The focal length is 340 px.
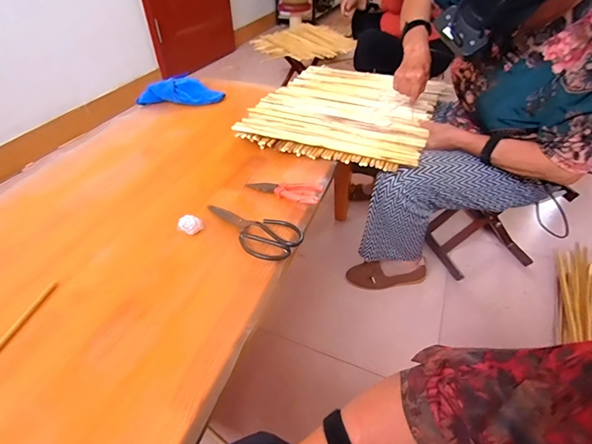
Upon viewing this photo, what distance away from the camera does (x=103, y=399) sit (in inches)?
15.42

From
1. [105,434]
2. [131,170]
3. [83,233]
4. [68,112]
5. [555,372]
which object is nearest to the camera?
[555,372]

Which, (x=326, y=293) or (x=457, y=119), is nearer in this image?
(x=457, y=119)

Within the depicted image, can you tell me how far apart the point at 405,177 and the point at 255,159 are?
0.328 m

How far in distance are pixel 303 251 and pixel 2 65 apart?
143.6 centimetres

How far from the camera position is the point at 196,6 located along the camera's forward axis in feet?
6.632

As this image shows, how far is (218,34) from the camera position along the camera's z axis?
2.253 m

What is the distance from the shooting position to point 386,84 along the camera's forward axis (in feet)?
3.265

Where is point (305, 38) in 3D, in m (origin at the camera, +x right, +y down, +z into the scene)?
(0.047, -0.923, 1.758)

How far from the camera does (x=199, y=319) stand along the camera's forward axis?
0.475 meters

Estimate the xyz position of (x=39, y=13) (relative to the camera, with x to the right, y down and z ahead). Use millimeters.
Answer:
(-1072, -871, 1424)

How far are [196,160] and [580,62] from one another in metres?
0.722

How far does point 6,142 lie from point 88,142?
0.951m

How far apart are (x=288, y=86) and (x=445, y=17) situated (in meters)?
0.450

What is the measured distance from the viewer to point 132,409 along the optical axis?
38.9 cm

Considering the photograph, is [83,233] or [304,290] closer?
[83,233]

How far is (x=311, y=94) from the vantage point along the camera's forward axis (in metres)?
0.953

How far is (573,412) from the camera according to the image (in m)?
0.190

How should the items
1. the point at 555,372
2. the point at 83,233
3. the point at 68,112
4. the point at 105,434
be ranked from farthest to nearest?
1. the point at 68,112
2. the point at 83,233
3. the point at 105,434
4. the point at 555,372

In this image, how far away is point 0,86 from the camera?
4.501 feet

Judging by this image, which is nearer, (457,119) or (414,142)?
(414,142)

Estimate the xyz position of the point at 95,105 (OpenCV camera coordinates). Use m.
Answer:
(-0.983, -0.566, 1.665)

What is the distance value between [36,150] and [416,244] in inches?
63.95
